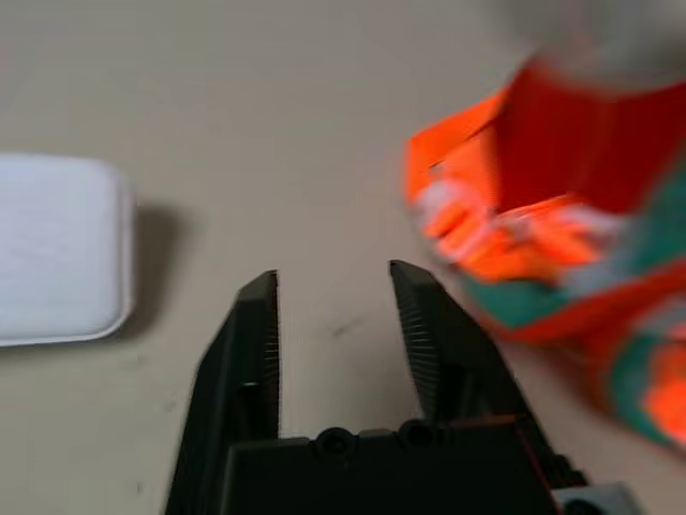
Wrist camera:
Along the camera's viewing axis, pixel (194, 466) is 6.8 centimetres out.
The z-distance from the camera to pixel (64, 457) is 19.7 centimetres.
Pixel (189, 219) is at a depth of 25.7 centimetres.
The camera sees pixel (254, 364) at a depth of 8.7 centimetres.
